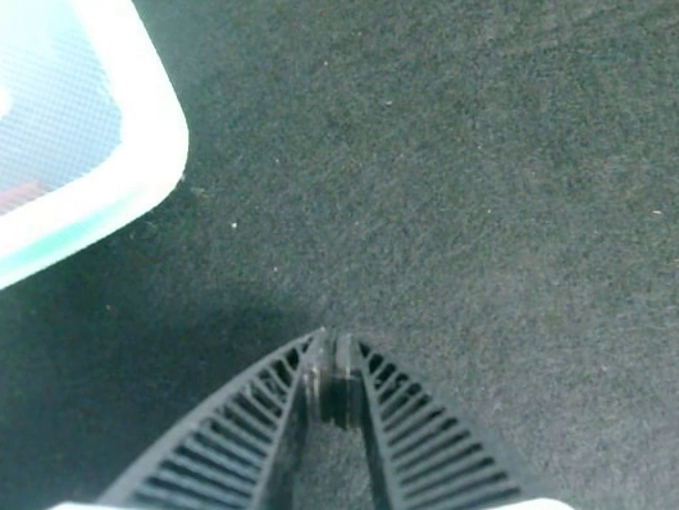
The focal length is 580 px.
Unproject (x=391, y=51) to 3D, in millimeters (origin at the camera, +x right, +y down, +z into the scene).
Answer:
(16, -64, 183)

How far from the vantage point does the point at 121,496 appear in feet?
0.27

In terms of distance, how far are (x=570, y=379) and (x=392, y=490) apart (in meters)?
0.09

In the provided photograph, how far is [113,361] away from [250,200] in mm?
60

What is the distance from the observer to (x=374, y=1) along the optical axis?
0.618 feet

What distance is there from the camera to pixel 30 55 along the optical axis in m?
0.19

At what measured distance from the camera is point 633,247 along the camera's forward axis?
0.16 meters

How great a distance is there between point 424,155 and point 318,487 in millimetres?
98

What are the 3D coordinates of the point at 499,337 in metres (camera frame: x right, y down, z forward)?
(0.044, 0.023, 0.157)

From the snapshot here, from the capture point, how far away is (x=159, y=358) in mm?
164

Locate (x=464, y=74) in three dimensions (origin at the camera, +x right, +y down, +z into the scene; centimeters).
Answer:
(3.9, -5.6, 17.9)

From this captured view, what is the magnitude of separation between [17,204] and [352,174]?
0.329 feet

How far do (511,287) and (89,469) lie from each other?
125 millimetres

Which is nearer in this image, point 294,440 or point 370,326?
point 294,440

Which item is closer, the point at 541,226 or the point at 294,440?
the point at 294,440

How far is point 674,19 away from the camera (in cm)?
17.7

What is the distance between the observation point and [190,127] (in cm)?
18.2

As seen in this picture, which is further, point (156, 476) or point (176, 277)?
point (176, 277)

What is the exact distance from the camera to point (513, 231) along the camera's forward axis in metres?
0.17

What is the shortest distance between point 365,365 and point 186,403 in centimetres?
6.6

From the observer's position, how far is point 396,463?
0.296 feet
